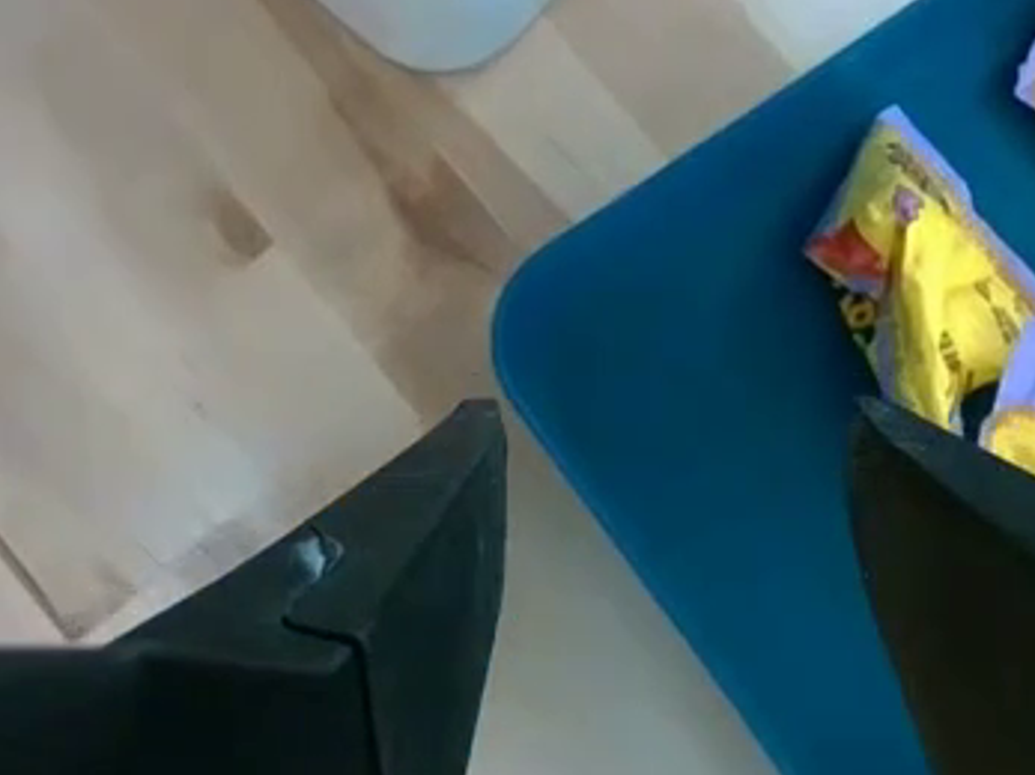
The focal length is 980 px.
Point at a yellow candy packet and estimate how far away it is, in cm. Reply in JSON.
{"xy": [935, 287], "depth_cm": 21.5}
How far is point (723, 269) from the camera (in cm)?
24.5
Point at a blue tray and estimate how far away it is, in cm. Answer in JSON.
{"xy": [678, 365], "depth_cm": 24.0}
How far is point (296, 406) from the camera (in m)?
0.224
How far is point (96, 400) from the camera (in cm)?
21.7
